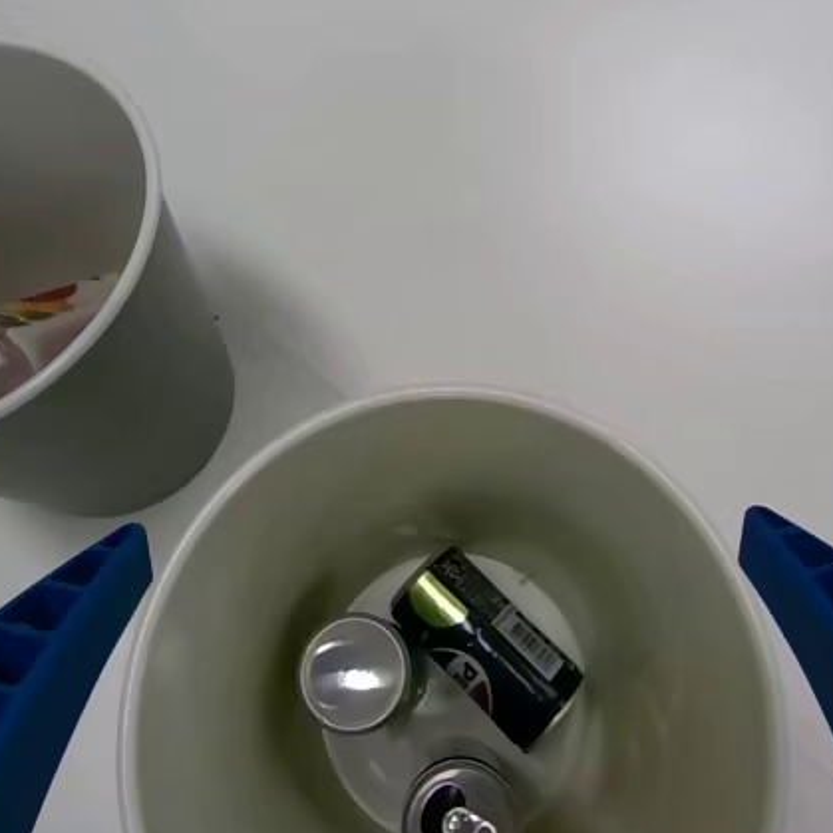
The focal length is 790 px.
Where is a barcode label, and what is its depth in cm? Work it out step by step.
Pixel: (529, 643)
Edge pixels: (500, 614), (558, 671)
Apparent span = √((558 − 500)² + (671 − 614)²) = 81 px
True span ≈ 4.2 cm
Distance from the camera = focal length × true span / apparent span = 790 × 4.2 / 81 = 41.0 cm
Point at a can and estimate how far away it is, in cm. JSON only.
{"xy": [462, 830], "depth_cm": 33.2}
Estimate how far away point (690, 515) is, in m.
0.27
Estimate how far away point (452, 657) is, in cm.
41.8
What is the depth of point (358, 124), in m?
0.63
